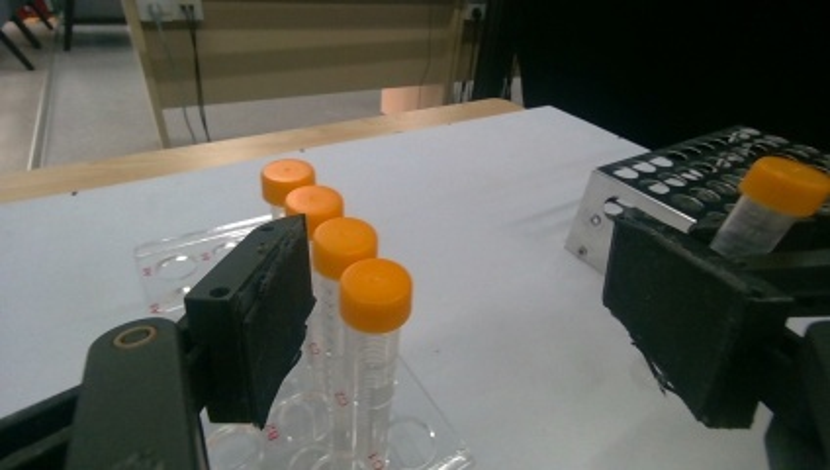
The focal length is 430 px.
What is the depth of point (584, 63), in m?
1.256
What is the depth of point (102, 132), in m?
1.967
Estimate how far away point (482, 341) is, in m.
0.264
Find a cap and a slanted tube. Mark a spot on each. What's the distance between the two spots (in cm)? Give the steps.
Cap: at (376, 281), depth ≈ 12.0 cm
Slanted tube: at (785, 188), depth ≈ 12.6 cm
Difference across the image ≈ 12.5 cm
Depth difference = 12.6 - 12.0 = 0.6 cm
Total distance = sqrt(difference across the image^2 + depth difference^2) = sqrt(12.5^2 + 0.6^2) = 12.5 cm
